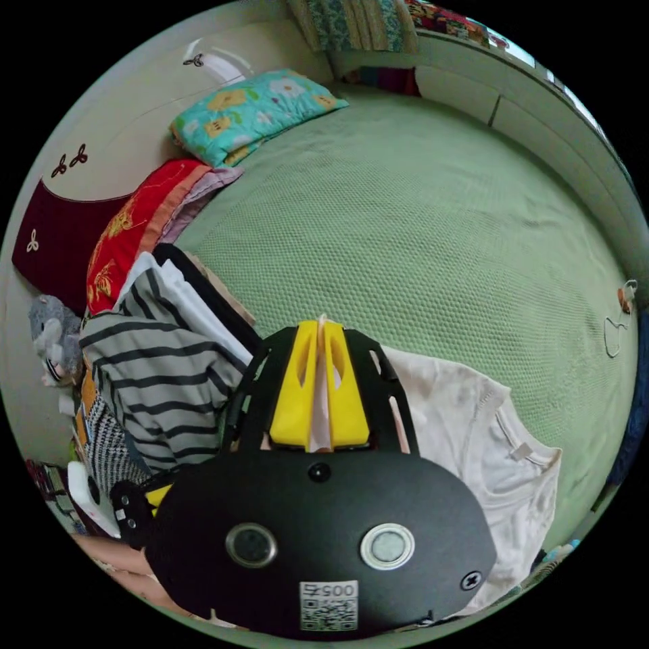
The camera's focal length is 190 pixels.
Please report the distance between the lens and point (x=376, y=228). No need to be exact. -> 22 centimeters.
I want to know how far point (x=292, y=468) is from the camera. No need to be exact. -> 5 centimeters.
Point (x=459, y=404) from point (x=347, y=236), distance? No need to be exact. -> 24 centimeters.
Along the viewing direction, how far away is point (x=303, y=199)? No need to be exact. -> 26 centimeters.
I want to know how far point (x=460, y=382) is from the camera. No need to be exact. -> 16 centimeters.
